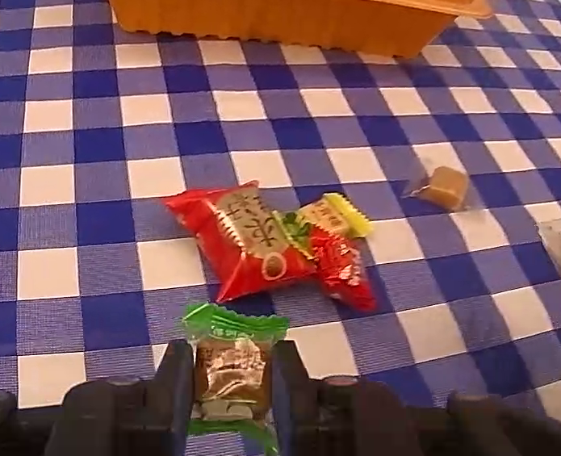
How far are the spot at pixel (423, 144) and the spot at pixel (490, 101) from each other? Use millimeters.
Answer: 88
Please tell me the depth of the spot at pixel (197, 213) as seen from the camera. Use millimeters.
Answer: 265
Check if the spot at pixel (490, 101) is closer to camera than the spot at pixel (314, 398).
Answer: No
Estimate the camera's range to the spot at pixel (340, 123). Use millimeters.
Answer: 361
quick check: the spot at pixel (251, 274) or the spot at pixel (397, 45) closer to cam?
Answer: spot at pixel (251, 274)
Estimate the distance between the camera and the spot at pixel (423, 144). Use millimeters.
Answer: 364
